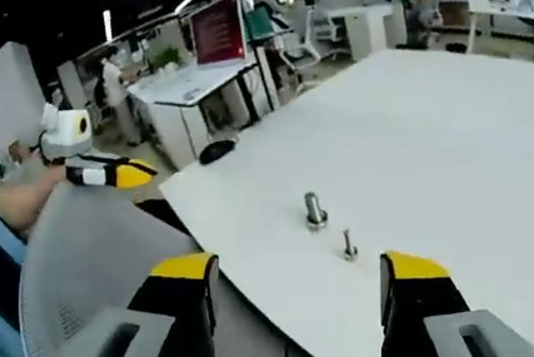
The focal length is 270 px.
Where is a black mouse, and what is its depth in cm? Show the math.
Position in the image: (216, 148)
Endpoints: (199, 159), (234, 142)
Size in pixels = sqrt((234 - 199)^2 + (159 - 142)^2) = 39 px
Physical size: about 11.1 cm
Distance = focal length * physical size / size in pixels = 270 * 11.1 / 39 = 76.8 cm
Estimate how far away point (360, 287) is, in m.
0.30
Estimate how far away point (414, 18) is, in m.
3.60
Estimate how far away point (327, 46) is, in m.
3.82
